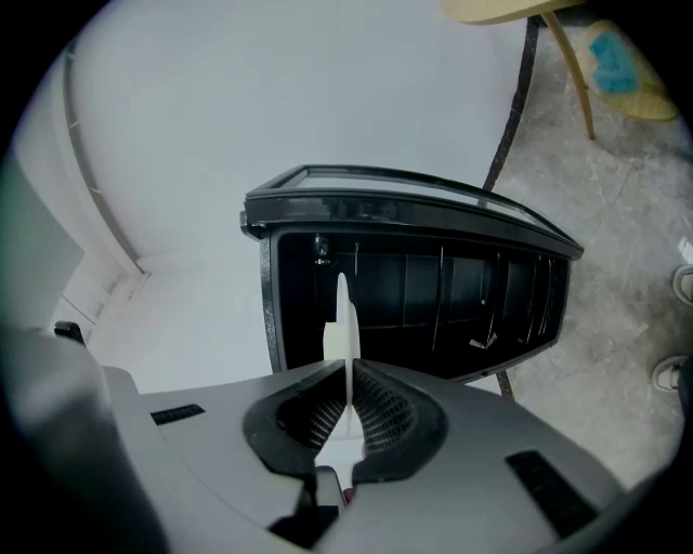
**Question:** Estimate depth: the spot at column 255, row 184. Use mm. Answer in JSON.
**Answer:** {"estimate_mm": 674}

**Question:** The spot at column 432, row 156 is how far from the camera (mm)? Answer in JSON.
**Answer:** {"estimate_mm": 649}

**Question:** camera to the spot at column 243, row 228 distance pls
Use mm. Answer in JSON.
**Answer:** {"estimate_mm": 228}

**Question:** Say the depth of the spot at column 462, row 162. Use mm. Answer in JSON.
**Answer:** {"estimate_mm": 662}

